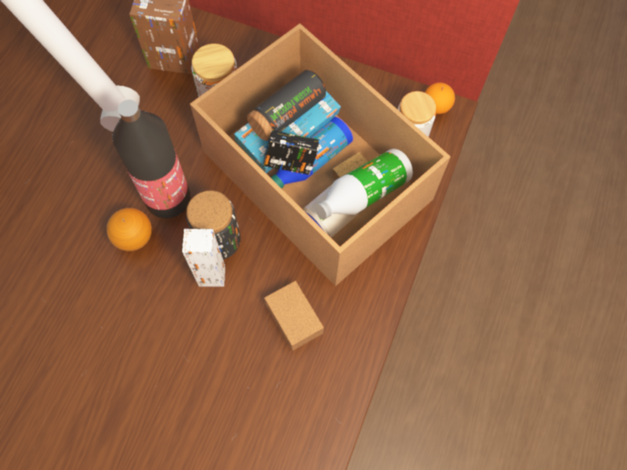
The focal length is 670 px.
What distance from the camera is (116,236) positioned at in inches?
46.81

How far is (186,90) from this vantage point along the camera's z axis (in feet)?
4.533

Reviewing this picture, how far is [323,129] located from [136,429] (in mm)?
635

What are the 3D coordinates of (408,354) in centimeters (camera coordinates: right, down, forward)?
(25.8, 32.4, 181.1)

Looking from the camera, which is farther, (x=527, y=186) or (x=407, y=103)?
(x=527, y=186)

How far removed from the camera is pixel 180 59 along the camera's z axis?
1355 millimetres

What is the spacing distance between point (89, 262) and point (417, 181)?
0.616m

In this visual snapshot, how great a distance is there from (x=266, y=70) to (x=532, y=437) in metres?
1.161

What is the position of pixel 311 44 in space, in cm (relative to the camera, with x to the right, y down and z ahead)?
(-0.4, -35.4, 124.0)

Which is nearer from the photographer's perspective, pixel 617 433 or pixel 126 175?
pixel 126 175

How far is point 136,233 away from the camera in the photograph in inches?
46.93

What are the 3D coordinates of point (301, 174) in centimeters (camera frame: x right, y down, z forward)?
(-2.3, -11.4, 125.7)

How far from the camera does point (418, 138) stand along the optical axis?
116.4 centimetres

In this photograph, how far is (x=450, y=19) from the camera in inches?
63.74

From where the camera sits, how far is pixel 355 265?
121.6cm

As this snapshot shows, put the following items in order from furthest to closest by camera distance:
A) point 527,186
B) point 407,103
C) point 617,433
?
point 527,186
point 617,433
point 407,103

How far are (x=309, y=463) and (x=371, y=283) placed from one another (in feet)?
1.094

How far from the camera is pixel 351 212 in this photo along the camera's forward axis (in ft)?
3.789

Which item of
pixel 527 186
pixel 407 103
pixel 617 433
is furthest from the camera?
pixel 527 186

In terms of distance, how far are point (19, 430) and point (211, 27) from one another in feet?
2.902

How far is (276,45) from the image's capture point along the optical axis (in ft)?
4.005

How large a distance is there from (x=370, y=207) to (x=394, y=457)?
0.762m
